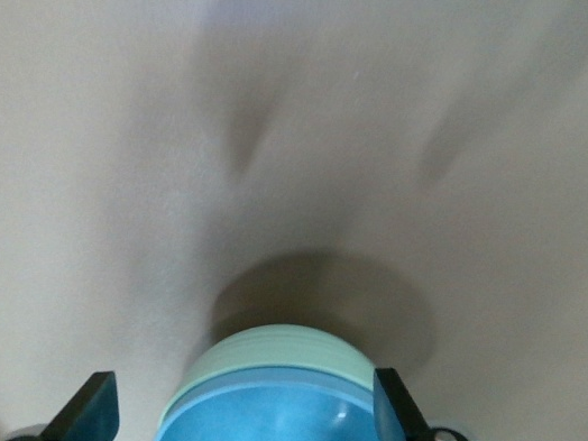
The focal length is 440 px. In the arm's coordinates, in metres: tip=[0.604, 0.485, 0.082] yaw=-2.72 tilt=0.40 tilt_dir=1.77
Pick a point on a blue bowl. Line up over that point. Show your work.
Blue bowl: pixel (274, 440)
Going straight down, the gripper lands at: (268, 250)
Offset right in the image: about 0.004 m
Offset up in the image: about -0.117 m
Image right, in the arm's axes = (cos(yaw), sin(yaw)) = (cos(-2.72), sin(-2.72)) = (-0.912, -0.409)
Image up, in the arm's axes = (-sin(yaw), cos(yaw)) = (0.409, -0.912)
Move = offset right * image right + offset up * image up = 0.004 * (-0.912, -0.409) + (-0.117) * (0.409, -0.912) = (-0.052, 0.105) m
Goal = tip + move = (0.604, 0.485) + (-0.052, 0.105) = (0.552, 0.590) m
Distance to move = sqrt((-0.052)^2 + 0.105^2) = 0.117 m
Lined up to begin with (within 0.02 m)? 0.117 >= 0.02, so no
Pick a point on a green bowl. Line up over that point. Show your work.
Green bowl: pixel (279, 356)
Going straight down, the gripper lands at: (268, 250)
Offset right in the image: about 0.010 m
Offset up in the image: about -0.022 m
Image right, in the arm's axes = (cos(yaw), sin(yaw)) = (cos(-2.72), sin(-2.72)) = (-0.912, -0.409)
Image up, in the arm's axes = (-sin(yaw), cos(yaw)) = (0.409, -0.912)
Move = offset right * image right + offset up * image up = 0.010 * (-0.912, -0.409) + (-0.022) * (0.409, -0.912) = (-0.018, 0.016) m
Goal = tip + move = (0.604, 0.485) + (-0.018, 0.016) = (0.586, 0.501) m
Distance to move = sqrt((-0.018)^2 + 0.016^2) = 0.024 m
Lined up to begin with (within 0.02 m)? 0.024 >= 0.02, so no
